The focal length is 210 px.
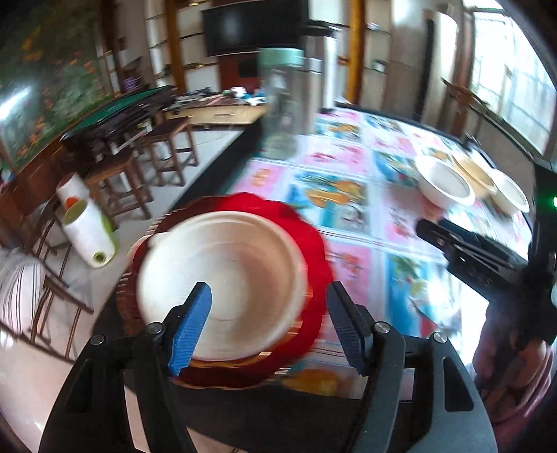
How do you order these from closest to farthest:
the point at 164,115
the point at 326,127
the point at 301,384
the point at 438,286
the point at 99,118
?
the point at 301,384, the point at 438,286, the point at 326,127, the point at 99,118, the point at 164,115

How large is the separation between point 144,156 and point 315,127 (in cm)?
223.2

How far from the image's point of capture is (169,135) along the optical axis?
1.314 metres

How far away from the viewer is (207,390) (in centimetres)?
14.8

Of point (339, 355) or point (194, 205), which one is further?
point (194, 205)

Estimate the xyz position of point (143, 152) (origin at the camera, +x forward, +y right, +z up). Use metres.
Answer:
(2.133, -1.466, 0.903)

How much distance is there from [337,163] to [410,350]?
37.2cm

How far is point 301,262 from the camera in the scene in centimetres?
18.1

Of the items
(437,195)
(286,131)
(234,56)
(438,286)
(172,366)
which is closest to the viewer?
(172,366)

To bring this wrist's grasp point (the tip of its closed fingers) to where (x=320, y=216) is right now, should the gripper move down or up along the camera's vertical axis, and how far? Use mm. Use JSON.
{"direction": "up", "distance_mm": 51}

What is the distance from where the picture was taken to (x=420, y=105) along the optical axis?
147.6 cm

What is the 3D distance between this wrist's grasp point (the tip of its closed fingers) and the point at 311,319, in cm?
6.0

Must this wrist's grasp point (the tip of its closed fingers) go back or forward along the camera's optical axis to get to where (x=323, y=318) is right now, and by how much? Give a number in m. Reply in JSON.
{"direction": "forward", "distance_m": 0.026}

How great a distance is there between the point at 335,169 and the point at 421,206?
172 millimetres

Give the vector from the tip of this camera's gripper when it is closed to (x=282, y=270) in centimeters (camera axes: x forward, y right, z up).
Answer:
(5.8, 1.3, -0.2)

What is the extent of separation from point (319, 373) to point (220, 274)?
137 millimetres

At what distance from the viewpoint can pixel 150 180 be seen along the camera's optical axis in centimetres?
170.7

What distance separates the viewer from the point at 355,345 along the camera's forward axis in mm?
71

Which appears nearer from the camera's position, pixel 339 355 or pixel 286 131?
pixel 339 355

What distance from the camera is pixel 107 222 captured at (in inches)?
46.26

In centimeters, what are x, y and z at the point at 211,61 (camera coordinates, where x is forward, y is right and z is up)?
(206.2, -71.9, 213.3)

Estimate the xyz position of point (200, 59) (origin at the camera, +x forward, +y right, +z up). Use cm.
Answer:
(206.1, -87.5, 219.6)

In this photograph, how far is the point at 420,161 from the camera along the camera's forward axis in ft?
1.019

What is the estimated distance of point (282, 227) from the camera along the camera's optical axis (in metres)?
0.226

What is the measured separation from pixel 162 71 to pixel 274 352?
11.199 ft

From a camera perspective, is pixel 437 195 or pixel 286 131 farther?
pixel 286 131

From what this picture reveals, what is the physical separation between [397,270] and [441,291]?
0.074 metres
